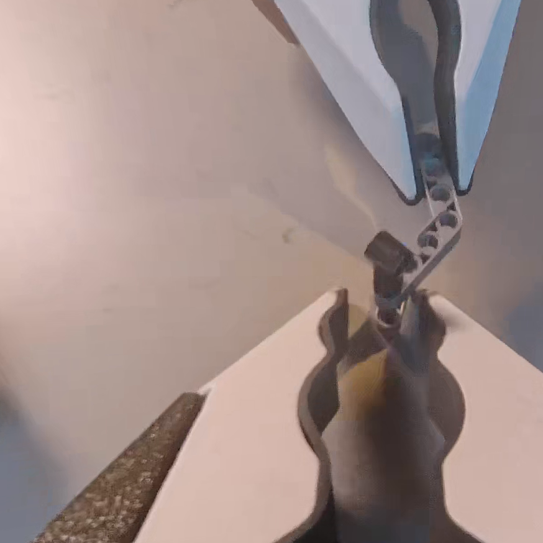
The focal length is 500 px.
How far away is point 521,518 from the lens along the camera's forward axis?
6.0cm

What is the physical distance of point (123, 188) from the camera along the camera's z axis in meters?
0.176

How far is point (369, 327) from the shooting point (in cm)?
15.2

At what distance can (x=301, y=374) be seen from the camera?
9.9cm

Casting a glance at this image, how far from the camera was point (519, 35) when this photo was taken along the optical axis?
0.635ft
